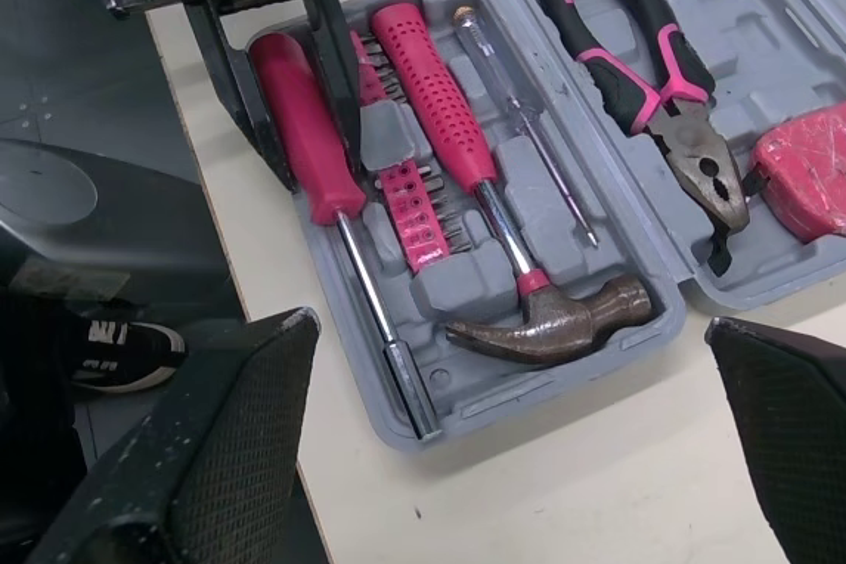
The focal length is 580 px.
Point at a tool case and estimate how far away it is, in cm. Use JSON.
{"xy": [786, 46], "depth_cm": 26.4}
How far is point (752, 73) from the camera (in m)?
0.259
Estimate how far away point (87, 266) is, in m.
0.335
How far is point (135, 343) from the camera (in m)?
0.889
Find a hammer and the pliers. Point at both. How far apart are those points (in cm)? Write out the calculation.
Hammer: pixel (563, 329), depth ≈ 20.9 cm
Pliers: pixel (671, 112), depth ≈ 25.1 cm
Offset in the image plane ≈ 10.6 cm
Depth offset = 25.1 − 20.9 = 4.2 cm
Distance = √(offset in the image plane² + depth offset²) = √(10.6² + 4.2²) = 11.4 cm
